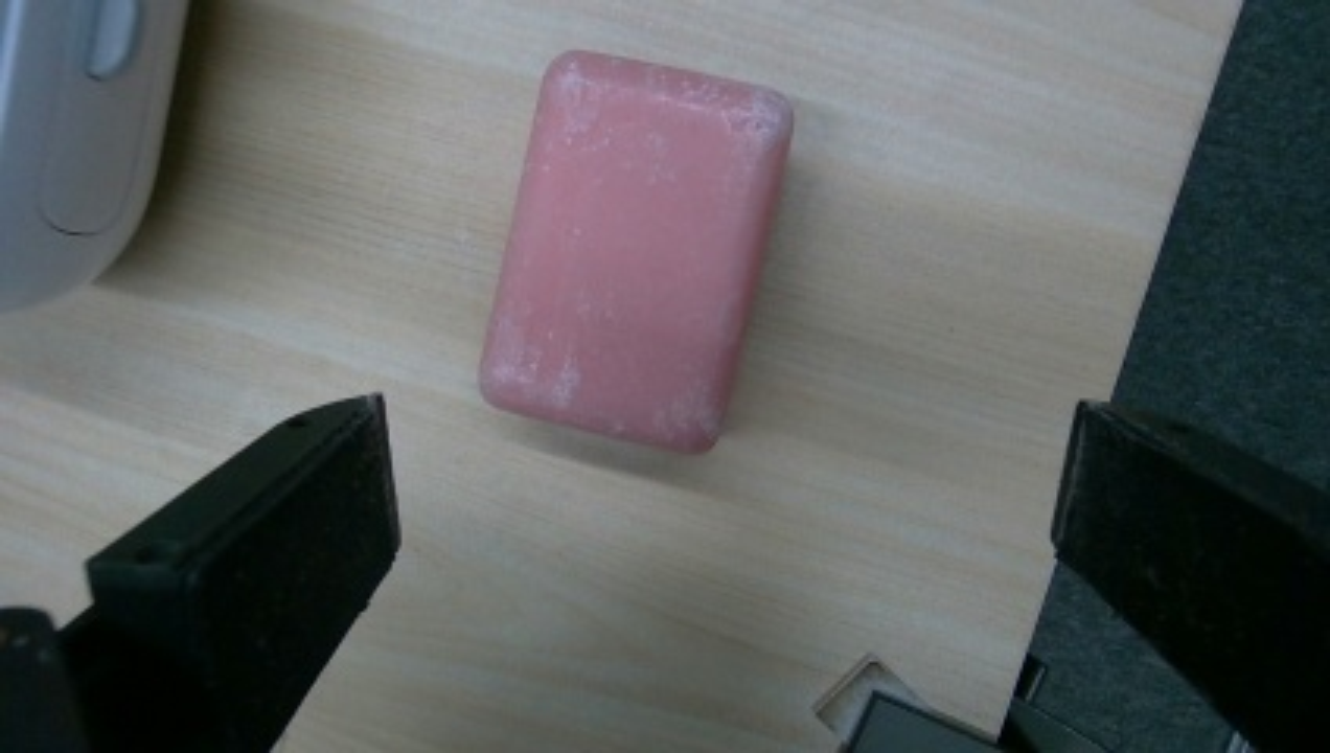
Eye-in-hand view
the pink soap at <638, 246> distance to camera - 0.136m.
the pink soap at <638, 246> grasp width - 0.050m.
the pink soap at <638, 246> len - 0.074m.
